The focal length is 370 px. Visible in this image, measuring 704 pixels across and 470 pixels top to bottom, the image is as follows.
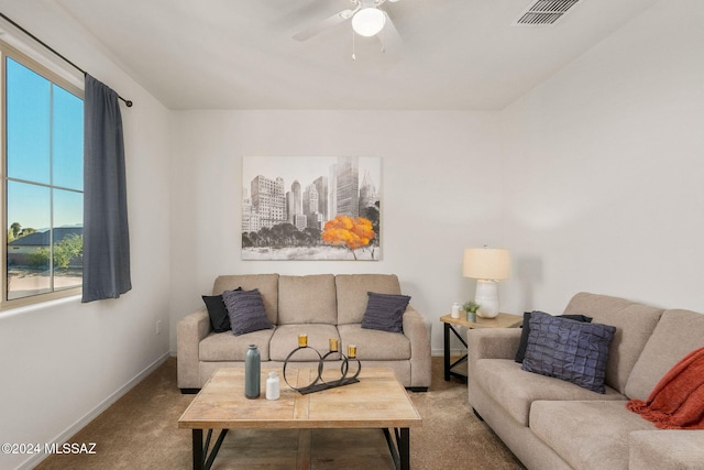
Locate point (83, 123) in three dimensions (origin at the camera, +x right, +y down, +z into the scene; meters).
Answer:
(-1.95, -0.81, 2.65)

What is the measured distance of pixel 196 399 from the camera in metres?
2.00

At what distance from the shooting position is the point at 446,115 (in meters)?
4.18

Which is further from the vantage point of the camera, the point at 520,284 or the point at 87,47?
the point at 520,284

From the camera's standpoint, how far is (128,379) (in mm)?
3150

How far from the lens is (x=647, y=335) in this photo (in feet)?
6.79

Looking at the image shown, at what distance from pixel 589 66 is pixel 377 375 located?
2809 millimetres

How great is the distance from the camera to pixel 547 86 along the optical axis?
3363mm

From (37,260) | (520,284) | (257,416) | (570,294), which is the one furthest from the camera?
(520,284)

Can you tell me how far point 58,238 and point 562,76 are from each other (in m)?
4.06

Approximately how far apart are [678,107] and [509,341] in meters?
1.77

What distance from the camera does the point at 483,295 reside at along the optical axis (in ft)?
11.1

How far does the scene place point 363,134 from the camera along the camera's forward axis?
13.6ft

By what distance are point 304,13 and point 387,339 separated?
253 cm

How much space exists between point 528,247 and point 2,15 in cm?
417

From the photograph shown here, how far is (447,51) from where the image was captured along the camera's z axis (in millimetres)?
2807

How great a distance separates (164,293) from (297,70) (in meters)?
2.66

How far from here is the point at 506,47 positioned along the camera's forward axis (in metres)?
2.78

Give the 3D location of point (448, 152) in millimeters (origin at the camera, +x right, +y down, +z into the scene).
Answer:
(1105, -947, 4199)

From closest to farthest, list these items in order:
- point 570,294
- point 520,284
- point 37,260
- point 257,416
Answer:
point 257,416, point 37,260, point 570,294, point 520,284

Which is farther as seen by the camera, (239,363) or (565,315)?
(239,363)

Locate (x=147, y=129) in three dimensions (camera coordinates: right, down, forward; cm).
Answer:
(-199, -103, 357)

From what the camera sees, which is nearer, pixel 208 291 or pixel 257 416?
pixel 257 416
